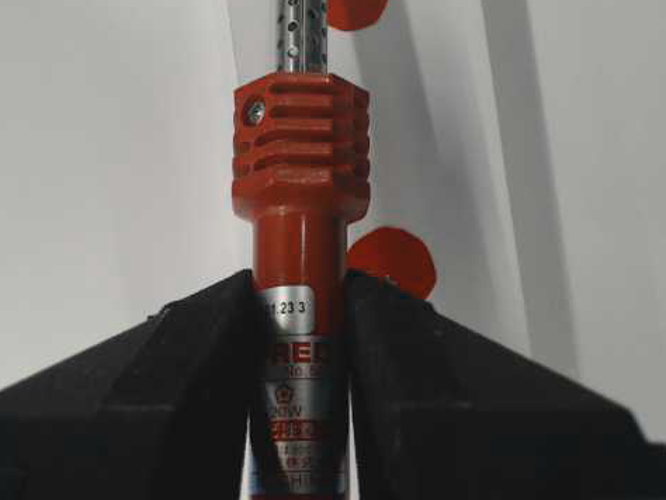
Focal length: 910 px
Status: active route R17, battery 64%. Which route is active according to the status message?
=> The active route is R17.
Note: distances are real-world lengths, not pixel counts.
How far from pixel (394, 222) is pixel (13, 228)? Roughly is fine.
=> roughly 96 millimetres
What's the length of the vector from the soldering iron at pixel (299, 170) to pixel (575, 361)? Roughly is fine.
=> roughly 90 millimetres
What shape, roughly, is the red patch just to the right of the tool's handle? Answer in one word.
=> Round
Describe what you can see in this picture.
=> Two black gripper fingers are on either side of a red tool with a perforated metal shaft and a printed label. Behind it is a pale surface with grey shadow bands and a couple of red patches.
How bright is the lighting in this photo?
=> Somewhat dim, with soft shadows
which one is more distant pixel (255, 385) or pixel (472, 79)
=> pixel (472, 79)
What distance separates the soldering iron at pixel (299, 170) from the camera? Roughly is fine.
=> roughly 152 millimetres
